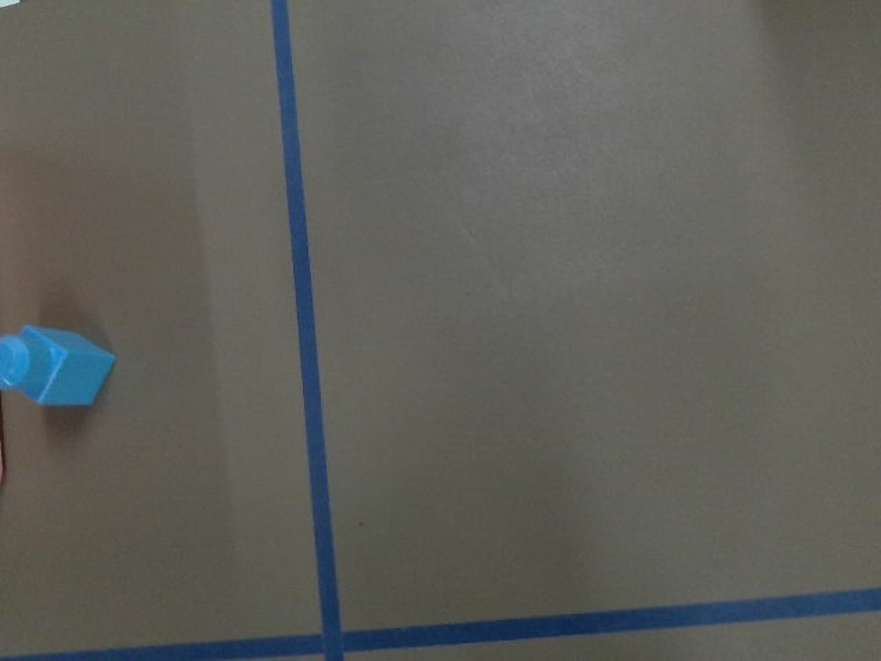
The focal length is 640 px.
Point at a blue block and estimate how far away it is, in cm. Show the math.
Location: (47, 364)
Edge pixels: (50, 403), (60, 331)
Apparent span = √((60 − 50)² + (403 − 331)²) = 73 px
Real span ≈ 3.9 cm
Depth = focal length × real span ÷ apparent span = 640 × 3.9 ÷ 73 = 34.2 cm
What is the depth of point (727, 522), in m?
0.298
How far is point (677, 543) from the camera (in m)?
0.300
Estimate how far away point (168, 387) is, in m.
0.355
